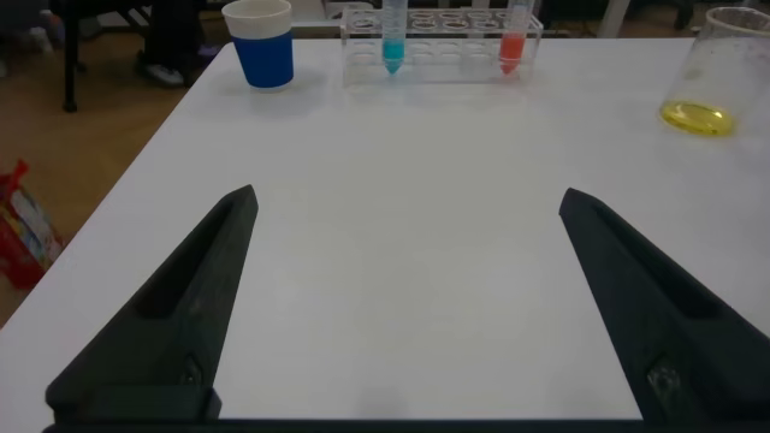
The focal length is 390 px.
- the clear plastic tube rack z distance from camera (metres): 0.523
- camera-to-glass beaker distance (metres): 0.365
